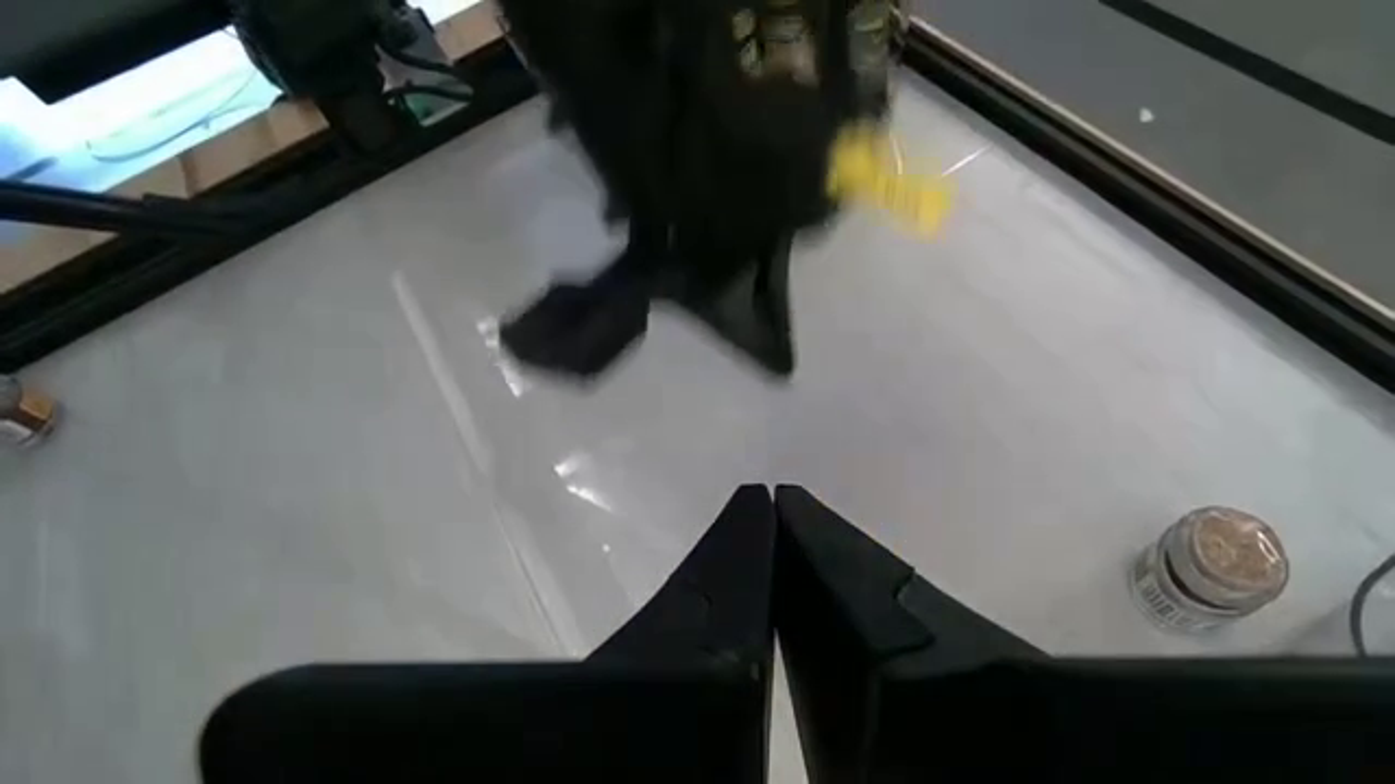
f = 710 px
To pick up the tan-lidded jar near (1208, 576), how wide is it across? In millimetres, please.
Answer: Approximately 41 mm
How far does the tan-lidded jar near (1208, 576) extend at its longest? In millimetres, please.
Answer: Approximately 63 mm
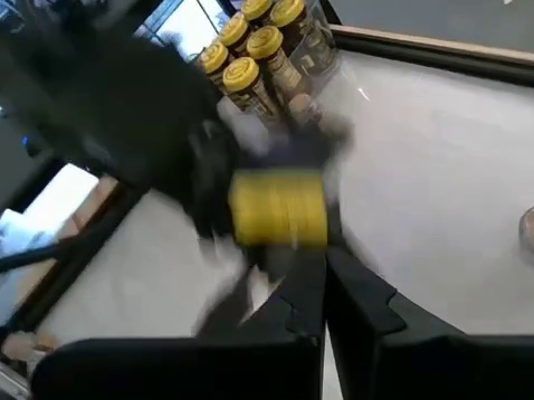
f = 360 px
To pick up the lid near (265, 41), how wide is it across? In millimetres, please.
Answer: Approximately 47 mm
